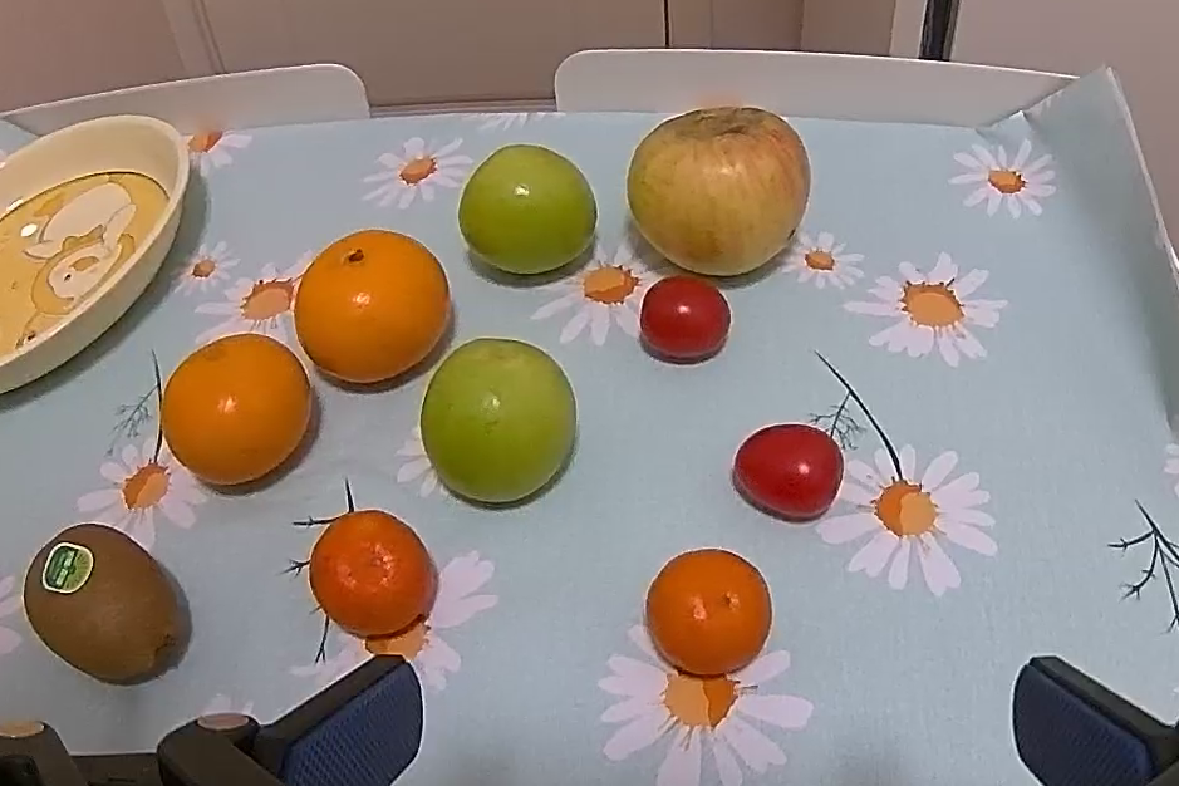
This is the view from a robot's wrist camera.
**Once the photo is flipped left to right, which side of the frame holds the small orange at (234, 399), right or left? Return JSON.**
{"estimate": "right"}

**If you stood behind the camera looking the way it points, which hand would be on the side of the small orange at (234, 399): right or left? Return JSON.**
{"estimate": "left"}

